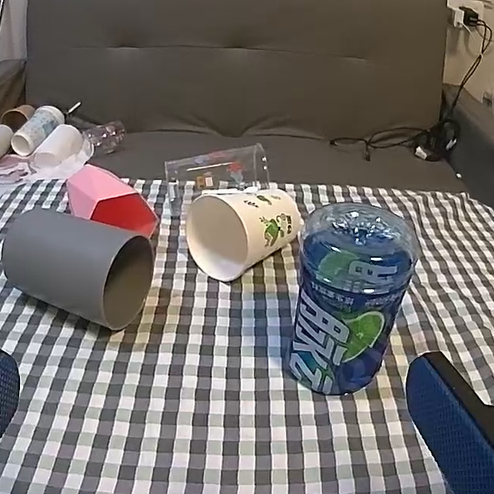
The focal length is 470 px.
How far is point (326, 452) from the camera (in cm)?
25.3
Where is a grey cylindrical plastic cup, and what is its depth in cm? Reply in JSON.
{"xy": [85, 268], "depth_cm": 30.9}
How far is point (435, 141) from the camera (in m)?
1.20
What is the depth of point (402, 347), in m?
0.33
